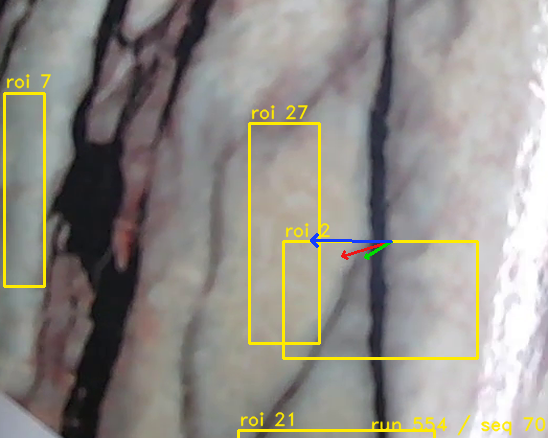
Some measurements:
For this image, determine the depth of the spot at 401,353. 10.3 centimeters.
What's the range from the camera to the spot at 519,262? 10.2 centimeters.
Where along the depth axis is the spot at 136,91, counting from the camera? 9.9 centimeters.
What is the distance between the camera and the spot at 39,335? 10.1 centimeters.
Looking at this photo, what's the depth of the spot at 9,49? 9.8 centimeters.
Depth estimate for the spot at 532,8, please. 9.9 centimeters.
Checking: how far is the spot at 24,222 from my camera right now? 10.0 centimeters.
